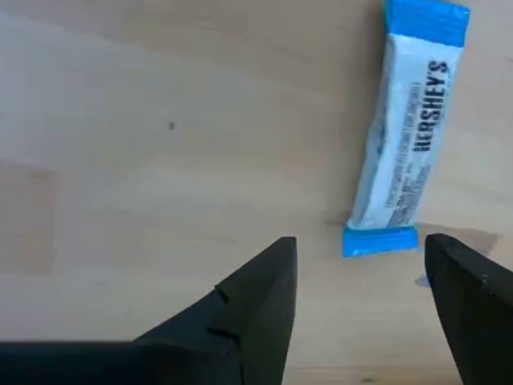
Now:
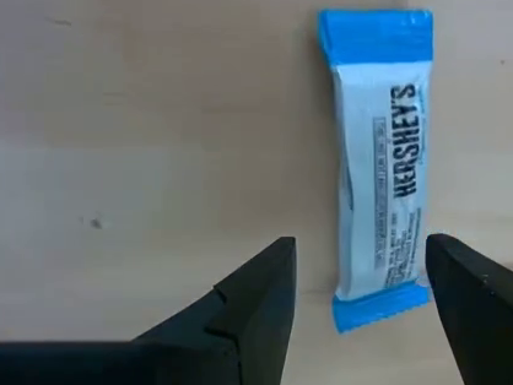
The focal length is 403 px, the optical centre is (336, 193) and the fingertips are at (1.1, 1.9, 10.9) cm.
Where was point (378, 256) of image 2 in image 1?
[390, 196]
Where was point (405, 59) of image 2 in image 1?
[443, 42]
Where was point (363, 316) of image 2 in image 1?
[365, 248]
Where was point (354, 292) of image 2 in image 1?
[363, 223]
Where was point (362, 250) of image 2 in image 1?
[379, 189]
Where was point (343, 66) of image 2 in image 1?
[398, 36]
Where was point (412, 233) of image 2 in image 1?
[420, 184]
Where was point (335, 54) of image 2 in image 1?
[394, 25]
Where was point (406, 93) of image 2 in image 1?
[440, 69]
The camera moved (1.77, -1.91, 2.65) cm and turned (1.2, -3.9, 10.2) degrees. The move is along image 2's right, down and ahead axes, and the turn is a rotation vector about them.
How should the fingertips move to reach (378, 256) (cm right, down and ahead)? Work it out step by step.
Match in image 1: (390, 196)
Lens distortion: small
With the camera's turn undone = (390, 196) rotated by (-1.2, 3.9, -10.2) degrees = (419, 192)
Parallax in y = 192 − 256 = -64 px
Pixels from centre = 192 − 193 = -1 px
Depth = (focal length × move down − pixels from centre × move ahead) ÷ parallax = (403 × (-1.91) − (-1) × 2.65) ÷ (-64) = (-769.73 − (-2.65)) ÷ (-64) = -767.08 ÷ (-64) = 12.0 cm
Right of the camera = (x − centre x) × depth ÷ focal length = (378 − 336) × 12.0 ÷ 403 = 1.3 cm
Down from the camera = (y − centre y) × depth ÷ focal length = (256 − 193) × 12.0 ÷ 403 = 1.9 cm
Offset = (right, down, depth) − fingertips = (1.3, 1.9, 12.0) − (1.1, 1.9, 10.9) = (0.2, 0.0, 1.1) cm
Between the fingers? maybe
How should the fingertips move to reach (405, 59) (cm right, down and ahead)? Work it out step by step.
Match in image 1: (443, 42)
Lens distortion: small
With the camera's turn undone = (443, 42) rotated by (-1.2, 3.9, -10.2) degrees = (444, 30)
Parallax in x = 444 − 405 = 39 px
Pixels from centre = 444 − 336 = 108 px
Depth = (focal length × move right − pixels from centre × move ahead) ÷ parallax = (403 × 1.77 − 108 × 2.65) ÷ 39 = (713.31 − 286.2) ÷ 39 = 427.11 ÷ 39 = 11.0 cm
Right of the camera = (x − centre x) × depth ÷ focal length = (405 − 336) × 11.0 ÷ 403 = 1.9 cm
Down from the camera = (y − centre y) × depth ÷ focal length = (59 − 193) × 11.0 ÷ 403 = -3.7 cm
Offset = (right, down, depth) − fingertips = (1.9, -3.7, 11.0) − (1.1, 1.9, 10.9) = (0.8, -5.6, 0.1) cm
Between the fingers? no
